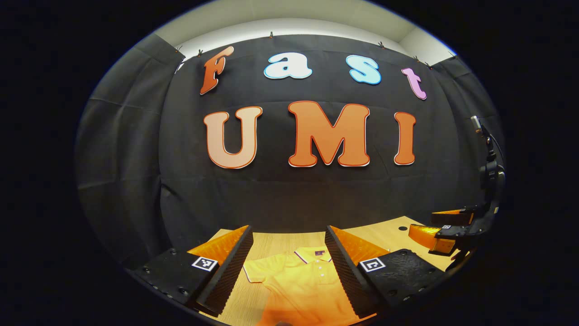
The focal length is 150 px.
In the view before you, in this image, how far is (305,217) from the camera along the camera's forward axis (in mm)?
648

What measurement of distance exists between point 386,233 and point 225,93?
1154 mm

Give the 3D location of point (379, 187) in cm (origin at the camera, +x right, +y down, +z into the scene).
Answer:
(44.0, 11.8, 60.4)

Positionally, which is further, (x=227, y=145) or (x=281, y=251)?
(x=227, y=145)

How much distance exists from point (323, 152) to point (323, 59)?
60.6 cm

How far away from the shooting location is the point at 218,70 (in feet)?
2.01

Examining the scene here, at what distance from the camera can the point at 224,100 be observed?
2.073 feet

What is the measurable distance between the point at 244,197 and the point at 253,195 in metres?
0.05

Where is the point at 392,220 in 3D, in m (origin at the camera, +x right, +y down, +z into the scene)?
(0.594, 0.353, 0.618)

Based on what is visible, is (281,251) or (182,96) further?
(182,96)

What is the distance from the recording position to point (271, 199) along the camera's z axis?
0.66 meters

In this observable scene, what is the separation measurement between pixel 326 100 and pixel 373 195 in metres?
0.56

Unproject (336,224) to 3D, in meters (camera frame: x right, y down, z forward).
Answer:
(0.233, 0.331, 0.638)

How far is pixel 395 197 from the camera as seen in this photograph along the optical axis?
0.60 meters

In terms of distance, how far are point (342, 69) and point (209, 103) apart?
75.5 cm

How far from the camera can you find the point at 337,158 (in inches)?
23.90

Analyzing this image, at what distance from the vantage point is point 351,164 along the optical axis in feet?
1.94

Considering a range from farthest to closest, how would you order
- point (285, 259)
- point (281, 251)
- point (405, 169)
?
point (405, 169), point (281, 251), point (285, 259)

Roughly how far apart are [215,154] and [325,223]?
670 mm

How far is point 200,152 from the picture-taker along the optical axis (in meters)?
0.67

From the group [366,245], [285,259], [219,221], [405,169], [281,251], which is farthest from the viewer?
[219,221]

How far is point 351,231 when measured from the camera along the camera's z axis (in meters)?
0.61

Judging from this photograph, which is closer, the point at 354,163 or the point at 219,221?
the point at 354,163
